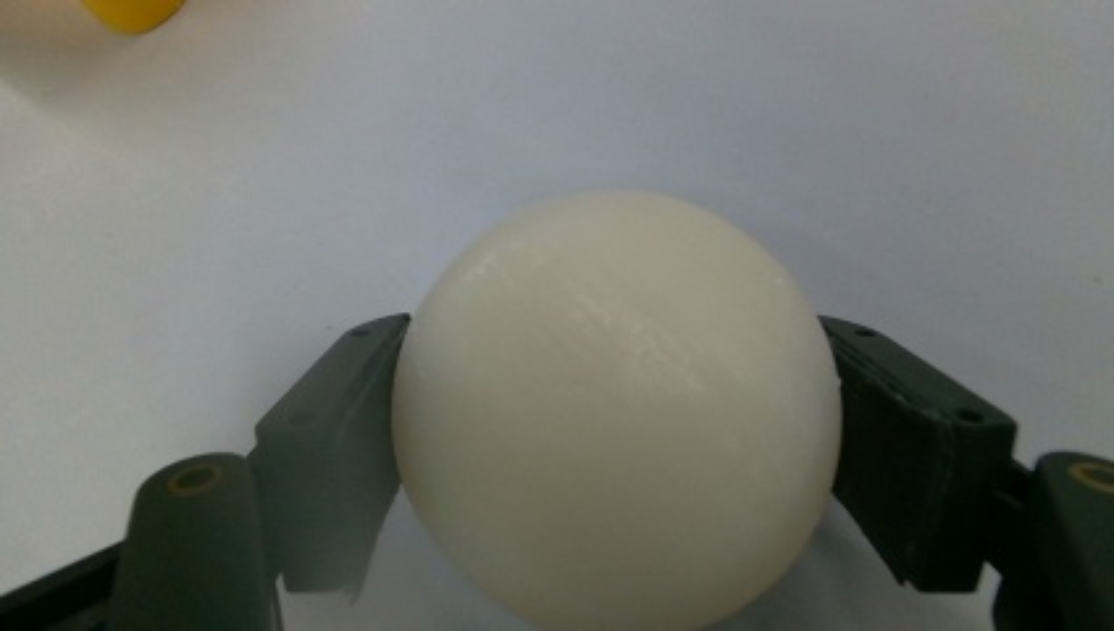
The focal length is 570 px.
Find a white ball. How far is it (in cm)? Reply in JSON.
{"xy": [616, 385], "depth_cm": 6.5}
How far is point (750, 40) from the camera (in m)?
0.131
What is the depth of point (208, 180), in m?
0.140
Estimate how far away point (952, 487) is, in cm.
6.4
